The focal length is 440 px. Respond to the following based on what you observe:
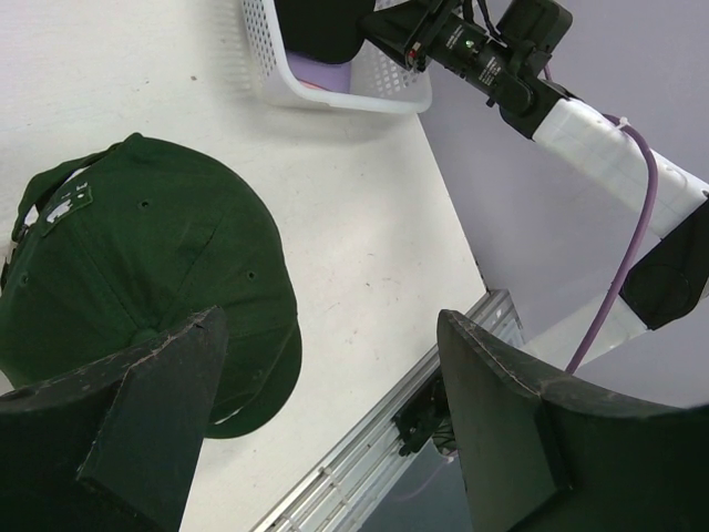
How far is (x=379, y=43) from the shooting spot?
0.571 metres

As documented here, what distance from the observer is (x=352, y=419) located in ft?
1.946

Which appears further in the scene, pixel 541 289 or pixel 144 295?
pixel 541 289

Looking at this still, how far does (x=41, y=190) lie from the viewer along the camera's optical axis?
258 mm

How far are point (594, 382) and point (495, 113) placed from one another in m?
0.531

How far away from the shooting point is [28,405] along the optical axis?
6.5 cm

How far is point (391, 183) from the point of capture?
710mm

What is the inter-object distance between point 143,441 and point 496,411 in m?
0.074

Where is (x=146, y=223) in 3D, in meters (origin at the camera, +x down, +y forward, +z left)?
(-0.024, 0.222, 0.102)

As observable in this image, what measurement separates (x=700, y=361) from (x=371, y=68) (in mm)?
697

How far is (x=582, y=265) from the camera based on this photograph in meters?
0.756

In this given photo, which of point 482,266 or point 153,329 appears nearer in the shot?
point 153,329

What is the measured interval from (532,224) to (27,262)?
0.755 m

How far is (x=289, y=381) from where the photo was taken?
391 mm

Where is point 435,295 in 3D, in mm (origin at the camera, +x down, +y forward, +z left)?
(43, 746, -153)

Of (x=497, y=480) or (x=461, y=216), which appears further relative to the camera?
(x=461, y=216)

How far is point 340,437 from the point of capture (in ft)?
1.887

